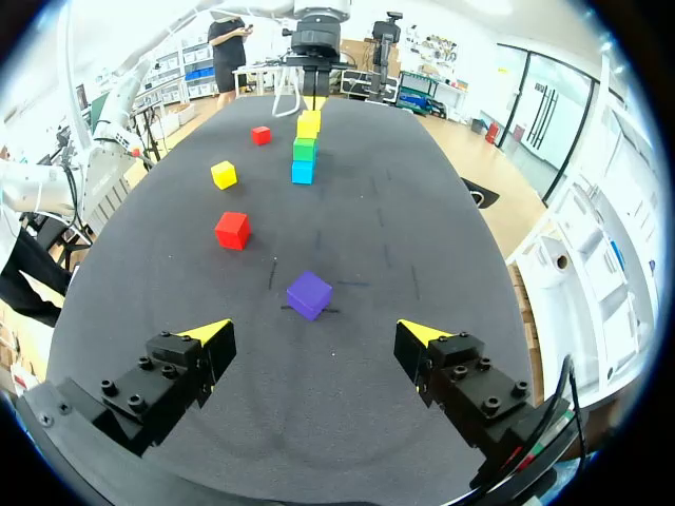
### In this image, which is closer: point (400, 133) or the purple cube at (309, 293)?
the purple cube at (309, 293)

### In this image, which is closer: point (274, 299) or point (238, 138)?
point (274, 299)

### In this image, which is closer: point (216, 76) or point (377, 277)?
point (377, 277)

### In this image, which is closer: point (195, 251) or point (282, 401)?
point (282, 401)

